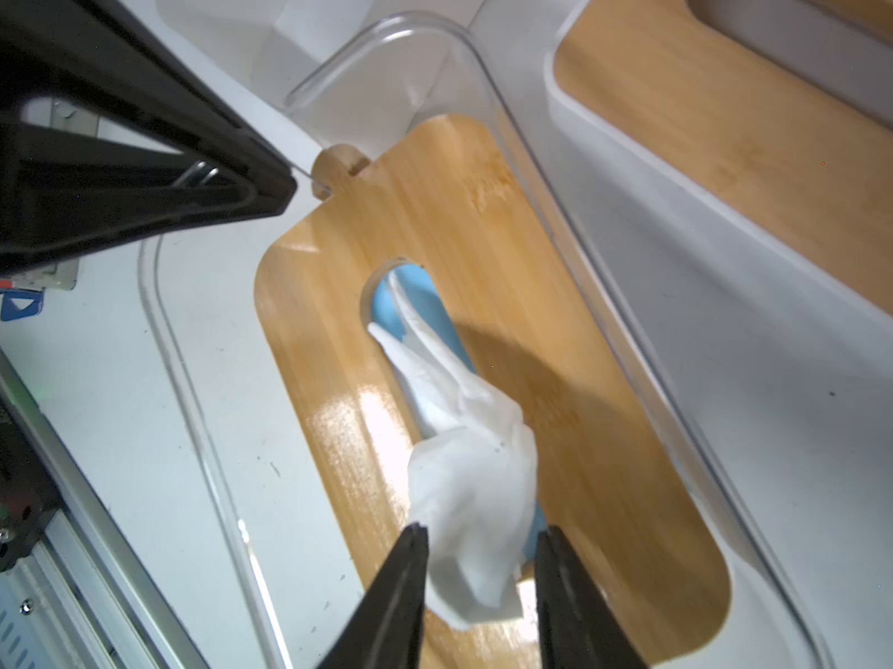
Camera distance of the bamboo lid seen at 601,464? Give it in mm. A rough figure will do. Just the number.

111

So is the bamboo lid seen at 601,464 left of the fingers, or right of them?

right

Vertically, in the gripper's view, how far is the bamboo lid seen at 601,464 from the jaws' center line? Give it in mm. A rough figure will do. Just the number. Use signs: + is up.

+5

